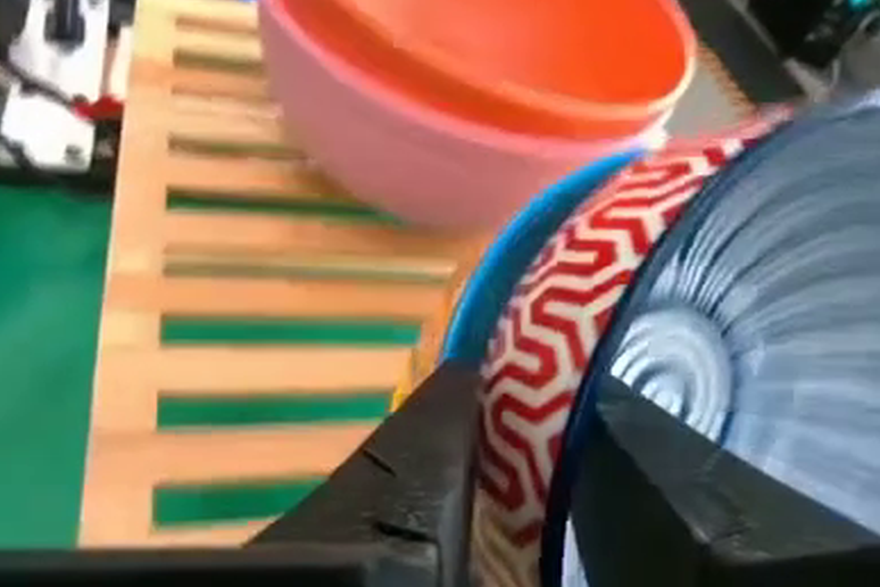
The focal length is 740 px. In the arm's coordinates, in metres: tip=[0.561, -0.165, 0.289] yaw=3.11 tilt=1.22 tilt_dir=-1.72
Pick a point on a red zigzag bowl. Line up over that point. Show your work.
Red zigzag bowl: at (592, 299)
Going straight down, the gripper lands at: (531, 401)
Gap right in the picture ≈ -0.001 m
Gap up in the picture ≈ -0.002 m
Picture right, in the arm's axes = (cos(yaw), sin(yaw)) = (cos(3.11), sin(3.11)) = (-1.000, 0.032)
Picture up, in the arm's axes = (-sin(yaw), cos(yaw)) = (-0.032, -1.000)
Move = gap right * picture right + gap up * picture up = -0.001 * (-1.000, 0.032) + (-0.002) * (-0.032, -1.000) = (0.001, 0.002) m
Target = tip + move = (0.561, -0.165) + (0.001, 0.002) = (0.562, -0.163) m
Distance to move = sqrt(0.001^2 + 0.002^2) = 0.002 m
Already lined up (within 0.02 m)? 0.002 < 0.02, so yes
